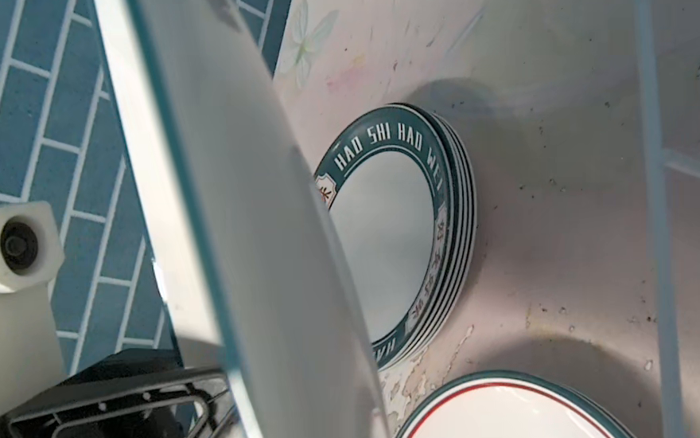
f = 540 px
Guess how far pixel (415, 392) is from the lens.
14.1in or so.
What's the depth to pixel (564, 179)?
Its depth is about 11.7in.
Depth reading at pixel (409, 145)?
Approximately 14.4in.
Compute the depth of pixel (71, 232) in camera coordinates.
Pixel (71, 232) sits about 24.4in away.
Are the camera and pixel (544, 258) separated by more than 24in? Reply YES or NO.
NO
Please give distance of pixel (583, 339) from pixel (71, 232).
About 21.8in apart.
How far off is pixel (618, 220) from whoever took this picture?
Pixel (618, 220) sits about 10.5in away.
